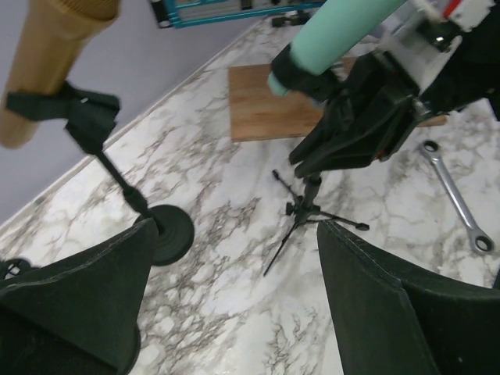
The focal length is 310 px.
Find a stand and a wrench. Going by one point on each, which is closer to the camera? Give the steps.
Stand: pixel (91, 112), depth ≈ 26.2 cm
Wrench: pixel (481, 244), depth ≈ 49.1 cm
Comparison: 26.2 < 49.1
Closer to the camera: stand
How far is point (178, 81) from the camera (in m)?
0.728
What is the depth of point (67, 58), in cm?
21.0
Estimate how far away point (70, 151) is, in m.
0.598
